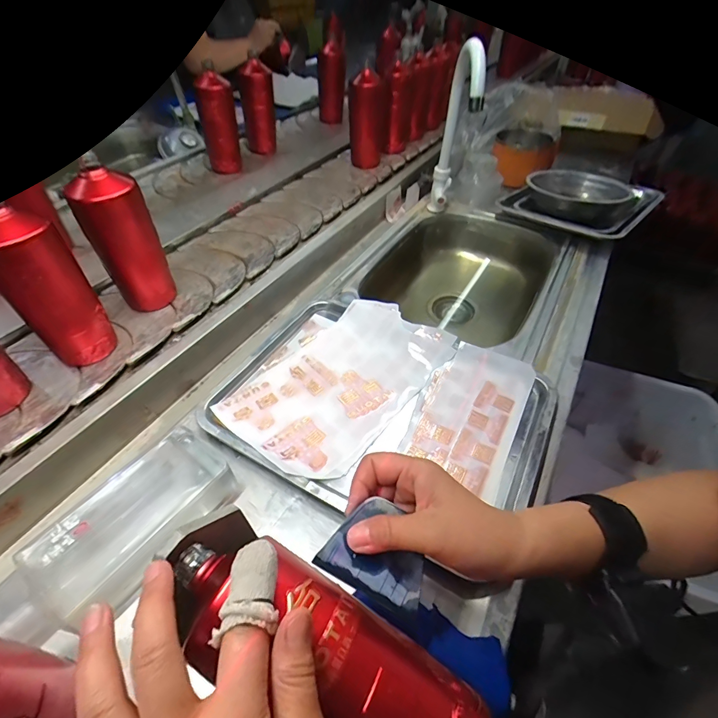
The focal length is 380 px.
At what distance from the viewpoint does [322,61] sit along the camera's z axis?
1119 mm

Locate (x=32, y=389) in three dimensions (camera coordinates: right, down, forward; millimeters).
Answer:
(-417, 39, 490)

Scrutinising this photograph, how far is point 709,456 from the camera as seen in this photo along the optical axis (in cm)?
121.6

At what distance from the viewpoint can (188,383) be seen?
0.54 metres

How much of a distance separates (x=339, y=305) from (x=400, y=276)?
35.4 cm

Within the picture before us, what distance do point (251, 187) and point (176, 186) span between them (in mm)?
182

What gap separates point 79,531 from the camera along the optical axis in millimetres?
348

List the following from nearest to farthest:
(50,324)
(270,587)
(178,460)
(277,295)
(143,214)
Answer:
1. (270,587)
2. (178,460)
3. (50,324)
4. (143,214)
5. (277,295)

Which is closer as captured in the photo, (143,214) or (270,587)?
(270,587)

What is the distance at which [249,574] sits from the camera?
0.718ft

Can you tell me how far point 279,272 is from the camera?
649mm

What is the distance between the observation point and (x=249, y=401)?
49.9 centimetres

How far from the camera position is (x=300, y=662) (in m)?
0.20

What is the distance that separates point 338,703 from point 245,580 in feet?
0.29

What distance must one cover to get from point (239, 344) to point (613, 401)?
118.6 cm

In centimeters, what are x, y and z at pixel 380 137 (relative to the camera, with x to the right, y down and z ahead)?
(5.7, -57.7, 100.0)

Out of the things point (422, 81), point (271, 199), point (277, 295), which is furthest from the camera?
point (422, 81)

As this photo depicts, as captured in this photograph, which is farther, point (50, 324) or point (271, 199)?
point (271, 199)

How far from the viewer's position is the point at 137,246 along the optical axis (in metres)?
0.54

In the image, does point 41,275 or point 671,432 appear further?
point 671,432

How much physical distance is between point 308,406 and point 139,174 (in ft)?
2.60

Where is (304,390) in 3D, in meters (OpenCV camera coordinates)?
(-0.073, 0.042, 0.512)

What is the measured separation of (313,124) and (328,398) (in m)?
1.09
